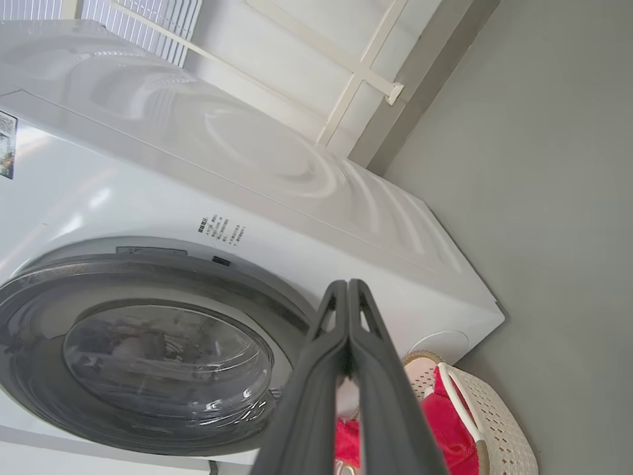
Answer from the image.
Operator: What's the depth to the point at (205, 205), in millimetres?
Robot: I'd estimate 364 mm.
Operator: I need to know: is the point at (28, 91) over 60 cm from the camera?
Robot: No
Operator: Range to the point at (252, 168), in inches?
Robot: Maybe 17 in.
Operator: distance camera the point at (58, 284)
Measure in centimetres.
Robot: It's about 36 cm away.
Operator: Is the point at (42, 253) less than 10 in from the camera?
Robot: No
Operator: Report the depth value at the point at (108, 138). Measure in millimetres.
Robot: It's about 341 mm away.
